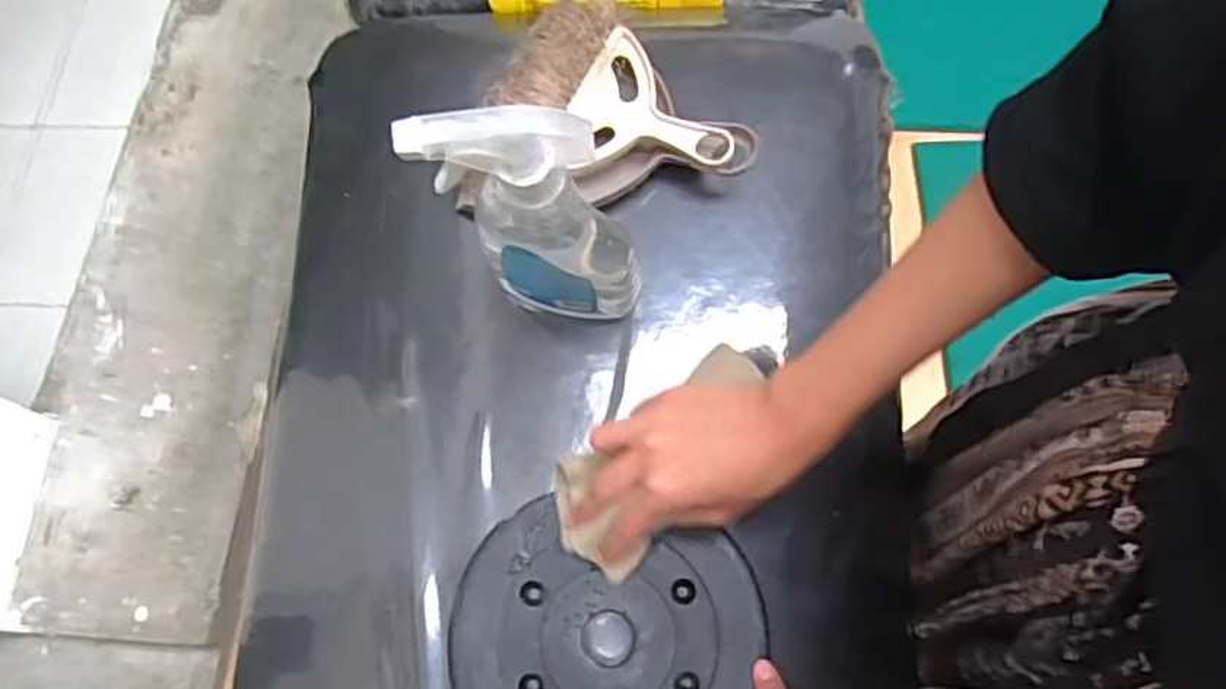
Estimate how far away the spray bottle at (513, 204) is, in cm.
49.7
